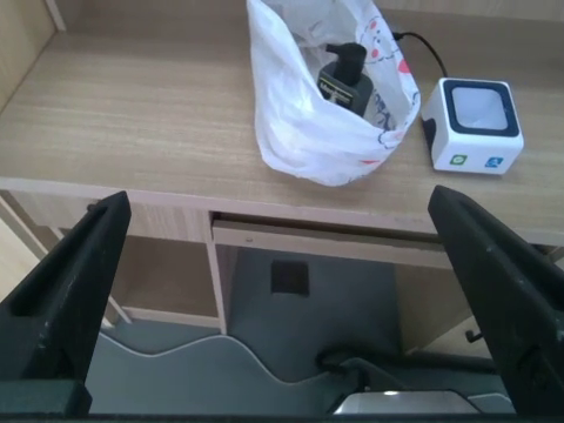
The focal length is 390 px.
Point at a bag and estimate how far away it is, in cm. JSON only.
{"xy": [324, 145], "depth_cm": 43.8}
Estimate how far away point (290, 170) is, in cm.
46.8
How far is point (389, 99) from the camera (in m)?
0.495
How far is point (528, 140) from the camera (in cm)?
54.6
